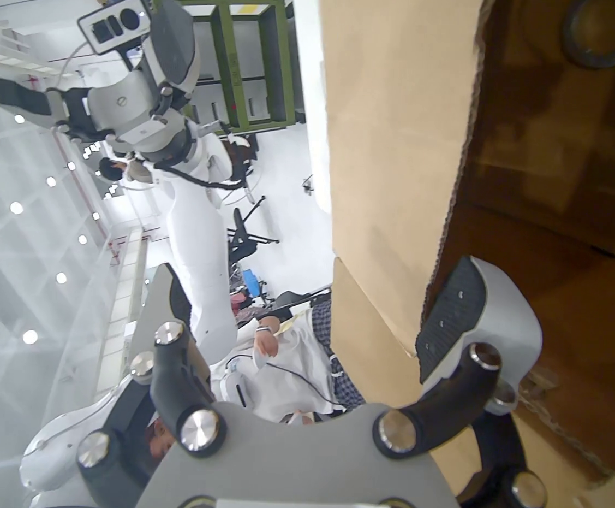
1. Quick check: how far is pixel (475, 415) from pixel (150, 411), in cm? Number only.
9.1
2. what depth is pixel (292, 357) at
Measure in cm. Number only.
93.3
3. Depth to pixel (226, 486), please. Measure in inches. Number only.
1.9
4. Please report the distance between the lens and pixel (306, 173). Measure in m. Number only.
2.030
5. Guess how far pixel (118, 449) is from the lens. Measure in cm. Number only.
6.2
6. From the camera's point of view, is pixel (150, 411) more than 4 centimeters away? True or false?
True.
